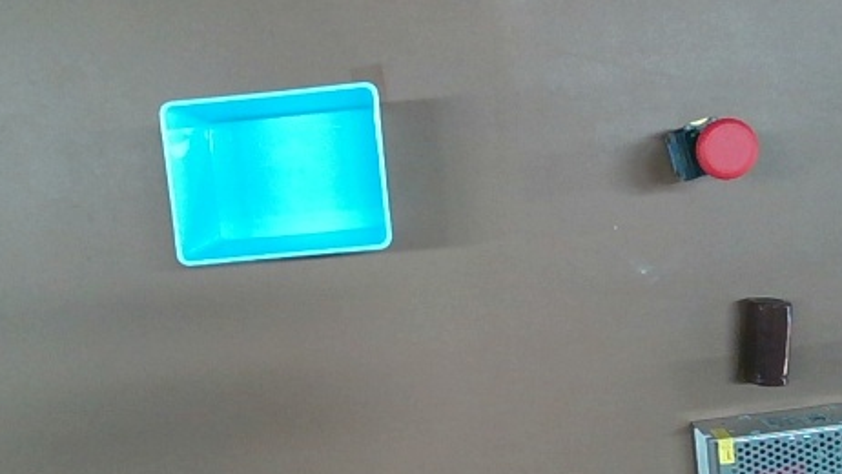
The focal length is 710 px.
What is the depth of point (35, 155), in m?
0.536
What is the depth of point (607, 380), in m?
0.538
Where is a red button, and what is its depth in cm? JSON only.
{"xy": [726, 146], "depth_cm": 44.3}
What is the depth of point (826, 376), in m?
0.532
